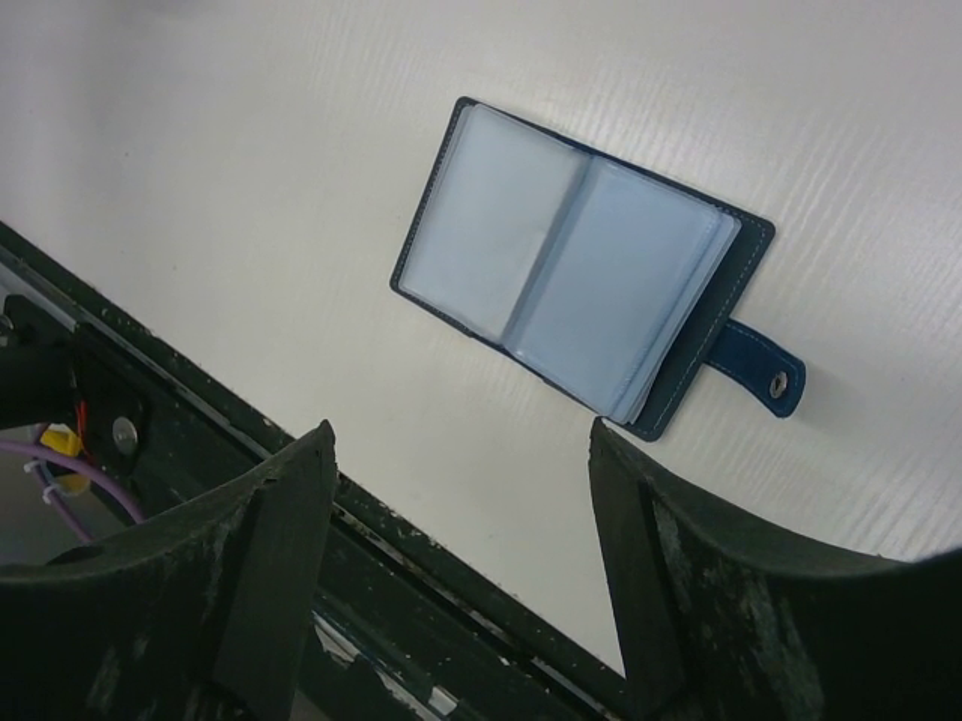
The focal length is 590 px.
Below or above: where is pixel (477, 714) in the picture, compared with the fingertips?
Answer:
Below.
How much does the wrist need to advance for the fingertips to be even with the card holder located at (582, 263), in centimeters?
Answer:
About 11.8 cm.
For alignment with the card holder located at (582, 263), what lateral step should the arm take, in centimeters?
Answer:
4.9 cm to the right.
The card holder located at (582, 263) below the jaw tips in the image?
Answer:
No.
